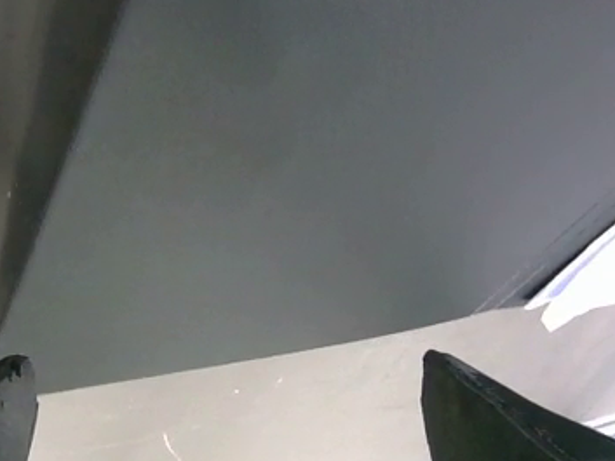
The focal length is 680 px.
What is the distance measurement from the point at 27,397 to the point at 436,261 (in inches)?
6.95

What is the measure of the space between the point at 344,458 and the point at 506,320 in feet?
0.366

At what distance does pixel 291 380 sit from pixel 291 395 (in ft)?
0.042

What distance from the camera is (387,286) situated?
0.263m

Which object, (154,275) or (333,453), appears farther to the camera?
(333,453)

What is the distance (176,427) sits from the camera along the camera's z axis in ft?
0.805

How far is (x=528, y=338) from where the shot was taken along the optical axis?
1.333 feet

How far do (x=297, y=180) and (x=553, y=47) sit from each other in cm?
9.4

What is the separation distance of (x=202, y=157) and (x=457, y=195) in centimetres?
11.3

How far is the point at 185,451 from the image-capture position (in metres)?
0.260

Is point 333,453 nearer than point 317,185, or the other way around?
point 317,185

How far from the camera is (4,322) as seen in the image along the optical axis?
16.0cm

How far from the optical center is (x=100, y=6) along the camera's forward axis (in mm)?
130

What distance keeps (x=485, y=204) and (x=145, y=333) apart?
0.138 metres

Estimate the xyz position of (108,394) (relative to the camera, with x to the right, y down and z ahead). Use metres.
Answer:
(-0.064, 0.053, 0.210)

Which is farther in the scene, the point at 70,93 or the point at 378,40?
the point at 378,40

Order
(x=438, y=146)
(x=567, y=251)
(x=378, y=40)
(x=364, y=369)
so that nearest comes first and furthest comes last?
1. (x=378, y=40)
2. (x=438, y=146)
3. (x=364, y=369)
4. (x=567, y=251)

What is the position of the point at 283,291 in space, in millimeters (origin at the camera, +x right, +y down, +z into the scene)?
(-8, 20, 225)

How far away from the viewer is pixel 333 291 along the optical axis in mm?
243

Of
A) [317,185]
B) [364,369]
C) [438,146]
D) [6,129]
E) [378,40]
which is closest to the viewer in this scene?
[6,129]

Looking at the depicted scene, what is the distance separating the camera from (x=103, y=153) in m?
0.148

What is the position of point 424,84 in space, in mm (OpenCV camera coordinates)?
(32, -40, 199)

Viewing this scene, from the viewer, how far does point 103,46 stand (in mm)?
135
